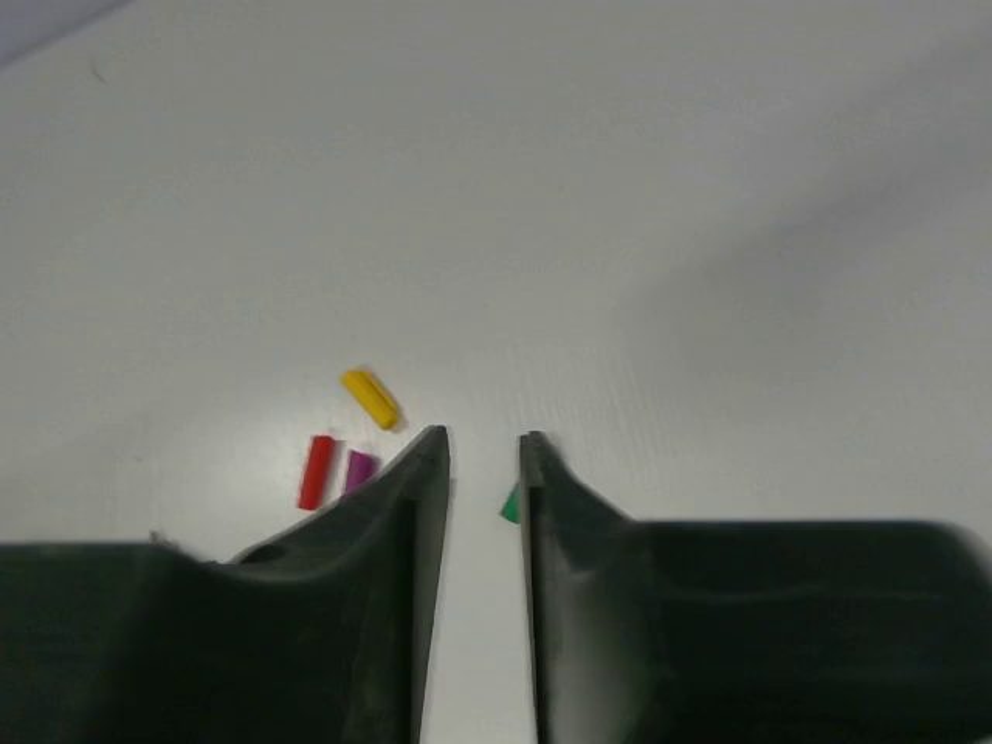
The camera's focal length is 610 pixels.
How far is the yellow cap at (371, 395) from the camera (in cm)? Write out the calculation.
True size ≈ 4.2 cm
Opposite edges: (349, 370), (396, 424)
Size in the image = sqrt((396 - 349)^2 + (424 - 370)^2) = 72 px
Depth = focal length * true size / size in the image = 610 * 4.2 / 72 = 35.6 cm
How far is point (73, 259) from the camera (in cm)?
44.7
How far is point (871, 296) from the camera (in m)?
0.286
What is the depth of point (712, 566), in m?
0.035
